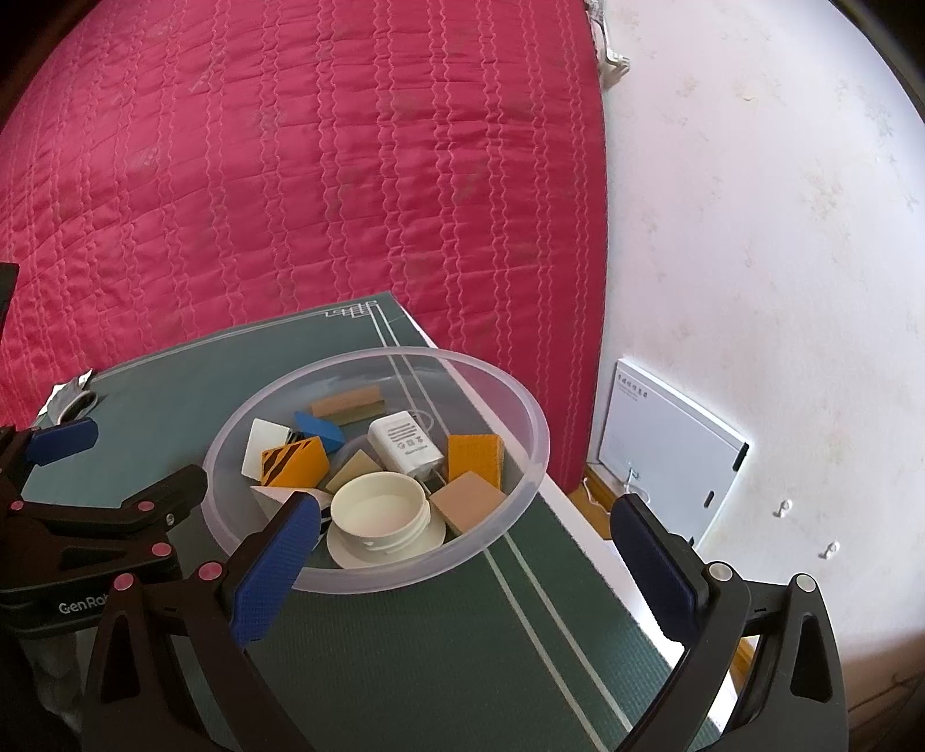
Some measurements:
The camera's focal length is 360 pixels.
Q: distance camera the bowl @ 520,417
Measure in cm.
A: 23.7 centimeters
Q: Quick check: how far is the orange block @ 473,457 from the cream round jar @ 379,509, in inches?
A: 2.5 inches
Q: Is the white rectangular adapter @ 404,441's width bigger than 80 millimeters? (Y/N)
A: N
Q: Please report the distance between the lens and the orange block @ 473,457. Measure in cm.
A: 20.7 centimeters
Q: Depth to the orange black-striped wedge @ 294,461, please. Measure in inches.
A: 7.8 inches
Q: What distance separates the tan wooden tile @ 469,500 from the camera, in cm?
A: 18.3 centimeters
